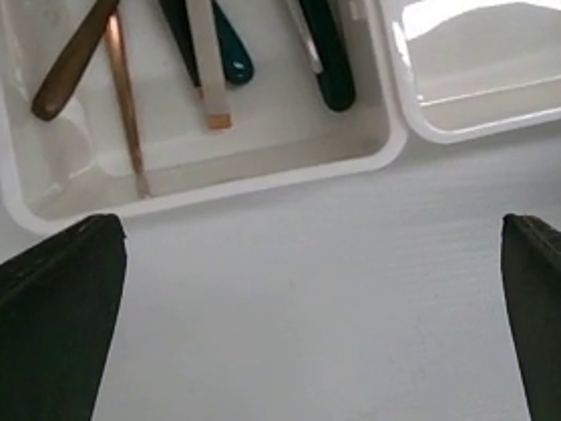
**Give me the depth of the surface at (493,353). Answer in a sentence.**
Seen from the camera, the surface at (493,353) lies at a depth of 37.1 cm.

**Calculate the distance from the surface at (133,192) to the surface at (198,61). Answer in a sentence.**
The direct distance between the surface at (133,192) and the surface at (198,61) works out to 6.5 cm.

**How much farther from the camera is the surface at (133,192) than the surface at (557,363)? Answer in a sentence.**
The distance from the camera to the surface at (133,192) exceeds that to the surface at (557,363) by 24.7 cm.

